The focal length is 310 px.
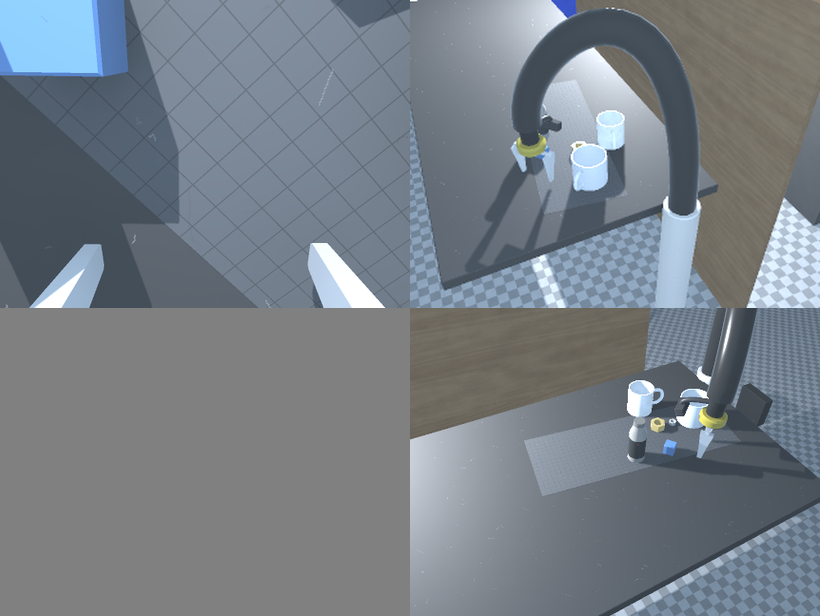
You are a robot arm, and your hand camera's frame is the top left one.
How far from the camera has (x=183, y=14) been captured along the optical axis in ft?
0.347

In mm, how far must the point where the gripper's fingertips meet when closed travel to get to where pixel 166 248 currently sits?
22

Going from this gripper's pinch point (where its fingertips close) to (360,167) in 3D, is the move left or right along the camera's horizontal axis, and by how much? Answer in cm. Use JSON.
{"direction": "right", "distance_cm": 6.0}

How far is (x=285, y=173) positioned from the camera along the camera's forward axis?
0.123 m

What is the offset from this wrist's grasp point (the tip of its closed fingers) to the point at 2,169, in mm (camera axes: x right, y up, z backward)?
(-81, 33, -3)

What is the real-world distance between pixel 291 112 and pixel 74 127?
0.082 m

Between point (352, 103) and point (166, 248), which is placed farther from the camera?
point (166, 248)

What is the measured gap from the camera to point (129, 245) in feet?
0.440

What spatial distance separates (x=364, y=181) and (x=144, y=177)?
0.287 ft

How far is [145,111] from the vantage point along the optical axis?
0.116m

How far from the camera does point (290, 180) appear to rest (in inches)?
4.86

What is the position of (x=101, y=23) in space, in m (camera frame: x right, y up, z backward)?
(-0.028, 0.035, -0.083)

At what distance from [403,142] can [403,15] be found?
45 mm

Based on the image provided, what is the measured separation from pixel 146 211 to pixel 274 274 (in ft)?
0.204

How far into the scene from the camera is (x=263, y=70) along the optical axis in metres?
0.111

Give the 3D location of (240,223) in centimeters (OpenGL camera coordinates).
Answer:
(1.5, -2.9, -13.0)

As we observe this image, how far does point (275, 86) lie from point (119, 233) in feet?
0.284

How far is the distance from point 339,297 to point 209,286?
0.063m

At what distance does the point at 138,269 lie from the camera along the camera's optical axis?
0.452 ft

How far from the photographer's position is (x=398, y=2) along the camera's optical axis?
104 mm

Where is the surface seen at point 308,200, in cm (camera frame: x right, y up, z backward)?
(4.2, -1.9, -12.6)

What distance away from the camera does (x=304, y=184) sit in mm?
124
